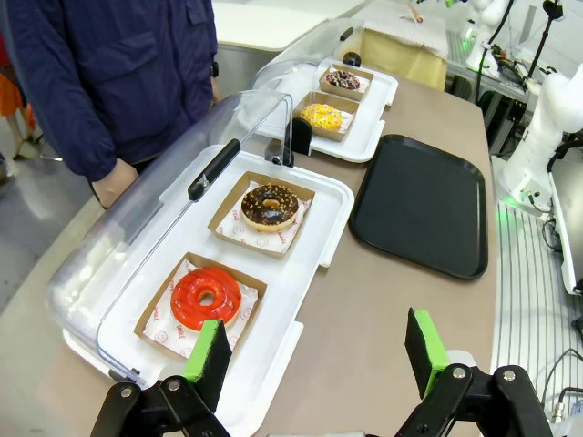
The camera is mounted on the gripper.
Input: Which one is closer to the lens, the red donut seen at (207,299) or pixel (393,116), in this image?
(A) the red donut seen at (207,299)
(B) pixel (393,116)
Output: A
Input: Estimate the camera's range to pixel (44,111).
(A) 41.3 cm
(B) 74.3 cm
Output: A
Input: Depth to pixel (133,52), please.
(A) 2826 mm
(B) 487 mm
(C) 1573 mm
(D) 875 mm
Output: B
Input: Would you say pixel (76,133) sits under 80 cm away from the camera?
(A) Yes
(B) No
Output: A
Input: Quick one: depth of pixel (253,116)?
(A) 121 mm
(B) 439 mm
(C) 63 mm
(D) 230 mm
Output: B
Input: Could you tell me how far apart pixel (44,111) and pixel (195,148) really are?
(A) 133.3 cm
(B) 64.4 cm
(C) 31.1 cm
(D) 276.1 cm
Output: C
